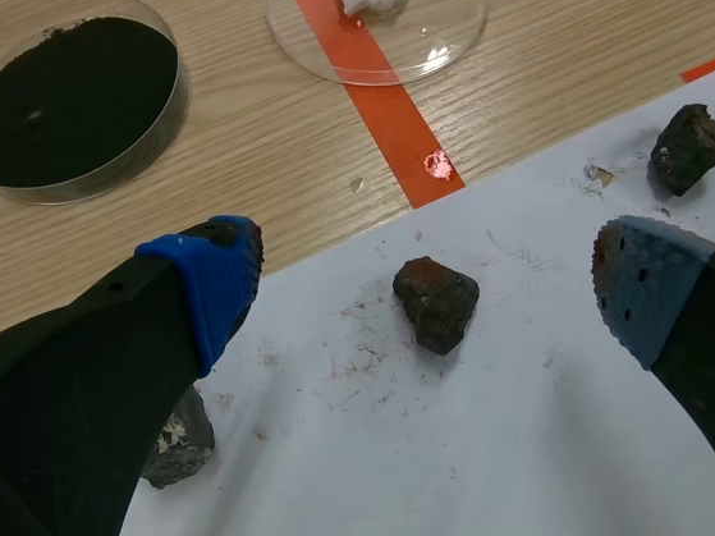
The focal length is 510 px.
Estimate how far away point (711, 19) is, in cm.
20.0
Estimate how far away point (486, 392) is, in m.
0.148
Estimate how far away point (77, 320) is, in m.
0.069
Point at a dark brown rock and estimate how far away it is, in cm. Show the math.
Location: (436, 302)
Edges: (393, 285), (468, 323)
Size in the image = sqrt((468 - 393)^2 + (323 - 285)^2) = 84 px
True size ≈ 2.5 cm
Distance = focal length * true size / size in the image = 510 * 2.5 / 84 = 15.2 cm
